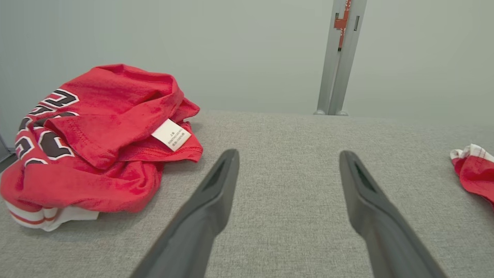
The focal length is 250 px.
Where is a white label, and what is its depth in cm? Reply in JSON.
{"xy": [169, 133], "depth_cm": 27.1}
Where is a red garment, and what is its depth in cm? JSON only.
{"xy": [84, 173], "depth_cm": 21.1}
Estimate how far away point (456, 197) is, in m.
0.266
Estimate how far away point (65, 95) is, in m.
0.269
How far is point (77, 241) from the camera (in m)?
0.199
